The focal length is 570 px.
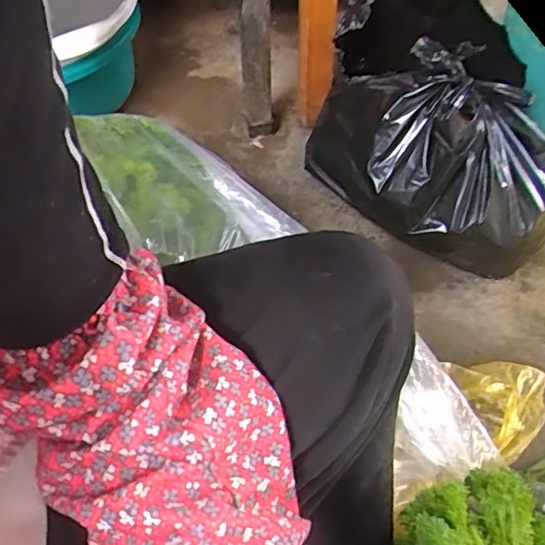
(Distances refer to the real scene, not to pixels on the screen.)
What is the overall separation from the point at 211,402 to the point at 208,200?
16.51 inches

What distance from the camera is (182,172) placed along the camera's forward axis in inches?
27.07

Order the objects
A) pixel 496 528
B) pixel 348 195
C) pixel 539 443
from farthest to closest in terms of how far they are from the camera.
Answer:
1. pixel 348 195
2. pixel 539 443
3. pixel 496 528

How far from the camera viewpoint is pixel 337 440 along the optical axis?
1.143ft

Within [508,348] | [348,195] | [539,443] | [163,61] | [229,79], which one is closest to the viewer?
[539,443]

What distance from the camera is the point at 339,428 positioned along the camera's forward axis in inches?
13.55

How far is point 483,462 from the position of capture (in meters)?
0.589

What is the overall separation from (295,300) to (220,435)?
9.4cm

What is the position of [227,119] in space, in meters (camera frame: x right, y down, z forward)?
(-0.080, -0.272, 1.007)

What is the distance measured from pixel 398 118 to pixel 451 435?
0.383 meters

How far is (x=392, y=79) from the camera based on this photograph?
736 millimetres

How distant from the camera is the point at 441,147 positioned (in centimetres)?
67.7

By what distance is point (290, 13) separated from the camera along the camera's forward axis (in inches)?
48.35

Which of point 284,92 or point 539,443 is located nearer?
point 539,443

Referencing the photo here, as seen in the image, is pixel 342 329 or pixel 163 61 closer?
pixel 342 329

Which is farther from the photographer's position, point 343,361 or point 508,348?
point 508,348

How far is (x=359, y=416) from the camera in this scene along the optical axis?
343mm

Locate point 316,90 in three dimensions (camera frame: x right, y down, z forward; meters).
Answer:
(0.071, -0.292, 0.909)

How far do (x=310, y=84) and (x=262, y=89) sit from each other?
0.255 ft

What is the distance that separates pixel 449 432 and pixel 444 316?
184 mm

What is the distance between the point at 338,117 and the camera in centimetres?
84.7

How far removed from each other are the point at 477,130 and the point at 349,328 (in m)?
0.422

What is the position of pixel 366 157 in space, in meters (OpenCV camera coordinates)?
(0.124, -0.151, 0.742)
